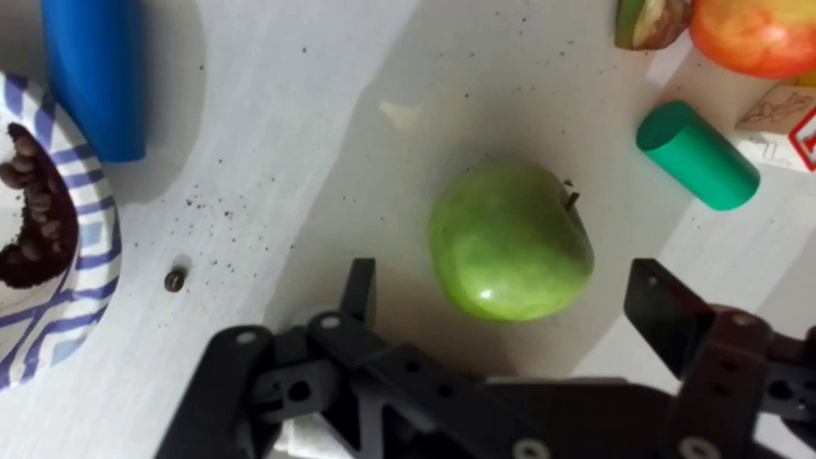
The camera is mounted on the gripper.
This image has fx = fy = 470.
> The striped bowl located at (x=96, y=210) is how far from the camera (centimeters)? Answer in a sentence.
Relative to the camera, the striped bowl located at (x=96, y=210) sits at a depth of 16.9 centimeters.
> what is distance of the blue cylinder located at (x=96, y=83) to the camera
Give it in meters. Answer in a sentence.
From the lens, the blue cylinder located at (x=96, y=83) is about 0.164 meters away.
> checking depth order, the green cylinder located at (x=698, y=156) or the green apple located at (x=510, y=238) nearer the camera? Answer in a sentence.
Of the green cylinder located at (x=698, y=156) and the green apple located at (x=510, y=238), the lower depth value goes to the green apple.
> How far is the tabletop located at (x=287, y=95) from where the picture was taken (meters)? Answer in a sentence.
The distance from the camera to the tabletop located at (x=287, y=95) is 0.201 meters.
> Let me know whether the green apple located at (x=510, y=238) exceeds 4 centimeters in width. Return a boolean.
true
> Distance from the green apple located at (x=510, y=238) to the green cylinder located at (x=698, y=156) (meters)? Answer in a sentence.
The actual distance between the green cylinder located at (x=698, y=156) and the green apple located at (x=510, y=238) is close to 0.107 meters.
